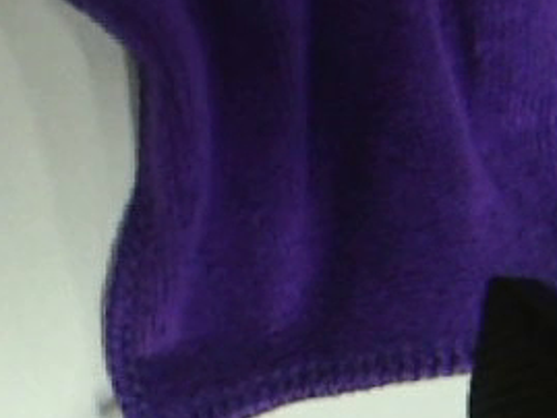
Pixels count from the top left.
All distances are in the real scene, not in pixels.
the spot at (x=411, y=400)–the spot at (x=423, y=73) distance	7.6 cm
the spot at (x=471, y=110) depth from viewpoint	16.5 cm
the spot at (x=423, y=73) depth	15.6 cm
